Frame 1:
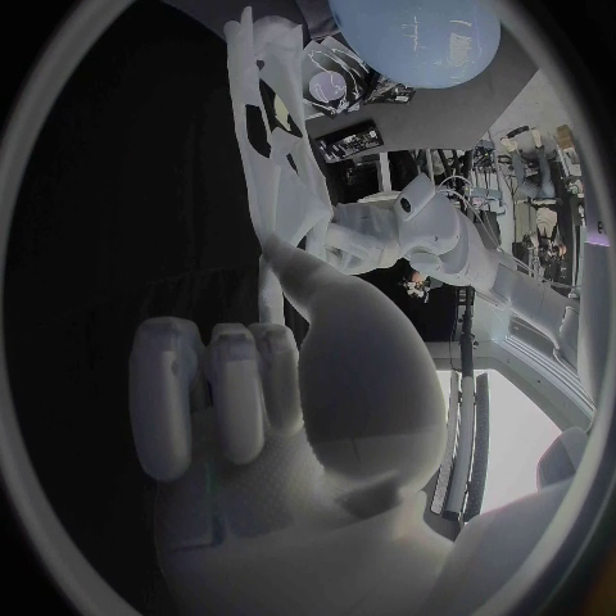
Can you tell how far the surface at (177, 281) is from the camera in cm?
The surface at (177, 281) sits about 38.4 cm away.
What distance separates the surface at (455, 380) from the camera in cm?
Looks like 40.7 cm.
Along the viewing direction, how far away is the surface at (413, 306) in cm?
The camera is 235.6 cm from the surface at (413, 306).
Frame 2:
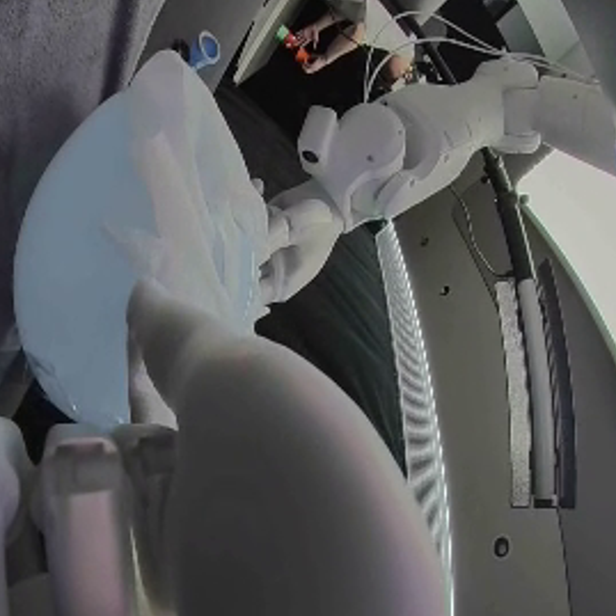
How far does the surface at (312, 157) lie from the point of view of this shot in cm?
32.4 cm, roughly.
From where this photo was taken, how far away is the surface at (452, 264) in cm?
Approximately 222.0 cm.
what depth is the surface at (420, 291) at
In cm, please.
It's roughly 232.5 cm from the lens.
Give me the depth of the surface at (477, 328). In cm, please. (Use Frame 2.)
Close to 184.4 cm.
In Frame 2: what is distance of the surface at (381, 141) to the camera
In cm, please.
About 32.6 cm from the camera.
